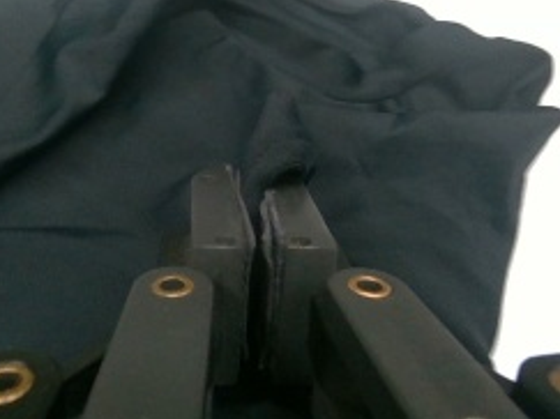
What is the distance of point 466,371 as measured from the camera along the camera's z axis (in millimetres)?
61

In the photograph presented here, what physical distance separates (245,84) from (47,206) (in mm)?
90

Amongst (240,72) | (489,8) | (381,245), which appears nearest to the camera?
(381,245)

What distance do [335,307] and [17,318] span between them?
0.096m

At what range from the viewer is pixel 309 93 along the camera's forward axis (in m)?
0.199

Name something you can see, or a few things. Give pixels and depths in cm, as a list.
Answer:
- black fabric (61, 125): 16.3 cm

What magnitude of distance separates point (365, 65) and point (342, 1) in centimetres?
3.9

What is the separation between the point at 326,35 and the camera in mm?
217

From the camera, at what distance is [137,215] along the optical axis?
159mm

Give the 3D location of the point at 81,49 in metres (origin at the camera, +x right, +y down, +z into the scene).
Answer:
(-0.073, -0.059, 0.174)

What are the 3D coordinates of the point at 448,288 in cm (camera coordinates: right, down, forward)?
(4.6, 2.2, 14.9)

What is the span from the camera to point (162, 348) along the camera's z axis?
59 mm

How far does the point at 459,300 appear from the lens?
147 mm

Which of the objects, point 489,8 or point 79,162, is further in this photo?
point 489,8

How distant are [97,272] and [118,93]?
0.075m

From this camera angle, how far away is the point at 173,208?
163mm

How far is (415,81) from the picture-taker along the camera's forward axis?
205mm

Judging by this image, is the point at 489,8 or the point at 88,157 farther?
the point at 489,8
